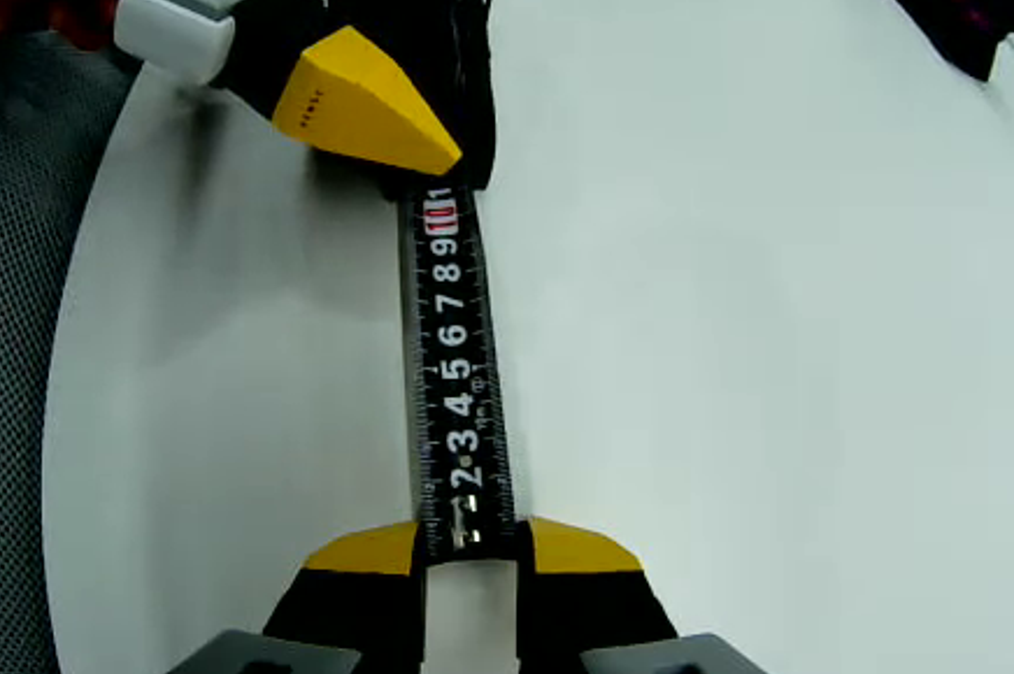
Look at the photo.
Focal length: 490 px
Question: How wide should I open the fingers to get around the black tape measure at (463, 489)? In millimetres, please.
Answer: 22 millimetres

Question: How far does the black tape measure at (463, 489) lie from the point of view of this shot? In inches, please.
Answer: 4.3 inches

